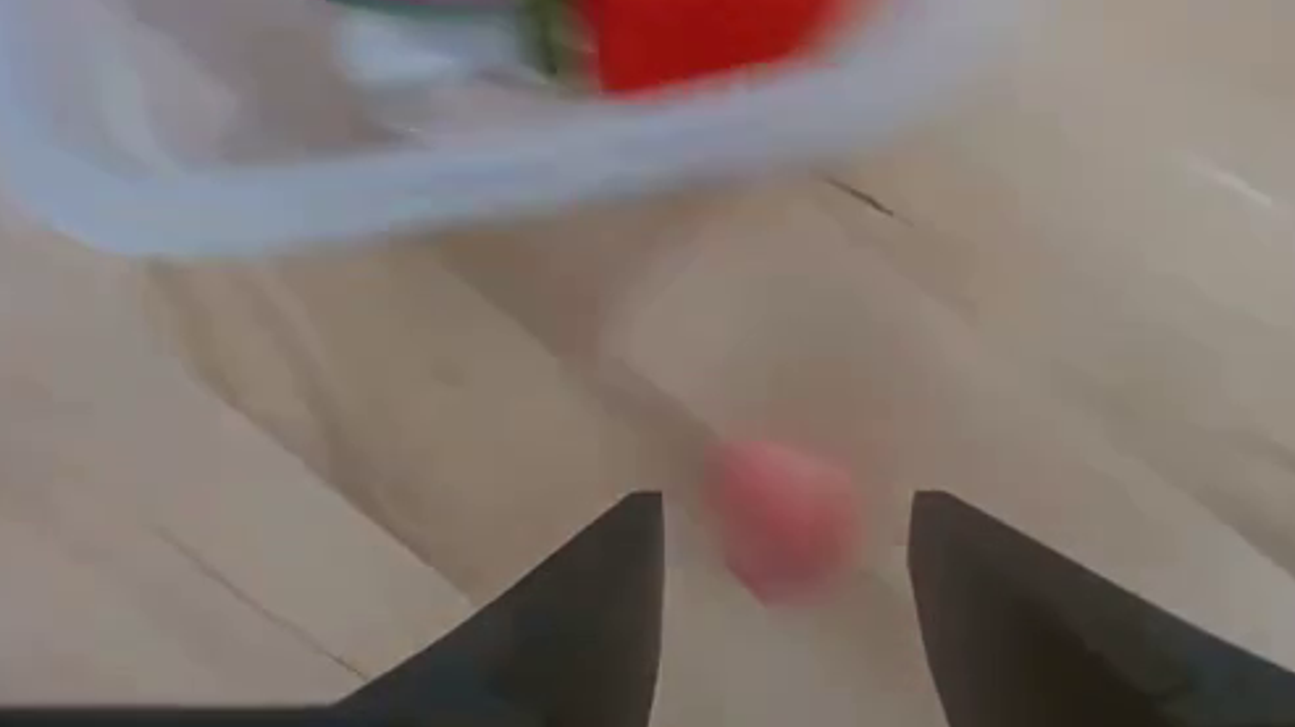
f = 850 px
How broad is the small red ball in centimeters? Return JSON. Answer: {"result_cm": 2.4}
